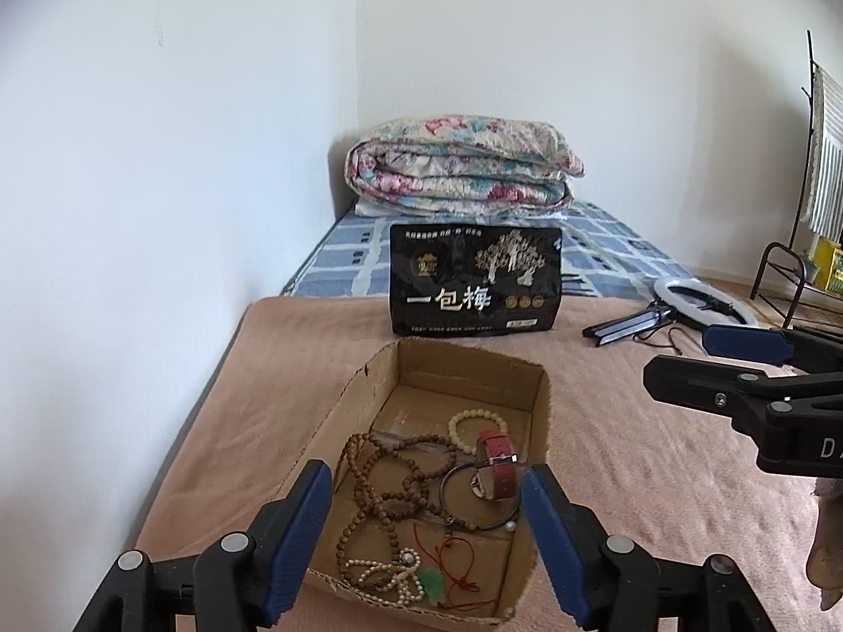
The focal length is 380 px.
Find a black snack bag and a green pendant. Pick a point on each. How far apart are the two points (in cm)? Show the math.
Black snack bag: pixel (475, 280), depth ≈ 48.2 cm
Green pendant: pixel (432, 583), depth ≈ 24.1 cm
Offset across the image ≈ 27.9 cm
Depth offset = 48.2 - 24.1 = 24.1 cm
Distance = sqrt(offset across the image^2 + depth offset^2) = sqrt(27.9^2 + 24.1^2) = 36.9 cm
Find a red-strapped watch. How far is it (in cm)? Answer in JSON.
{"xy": [497, 469], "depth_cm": 27.4}
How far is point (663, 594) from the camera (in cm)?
6.1
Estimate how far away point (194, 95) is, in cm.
31.2
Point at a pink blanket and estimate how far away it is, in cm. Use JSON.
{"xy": [647, 486], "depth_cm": 30.8}
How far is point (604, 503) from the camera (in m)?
0.300
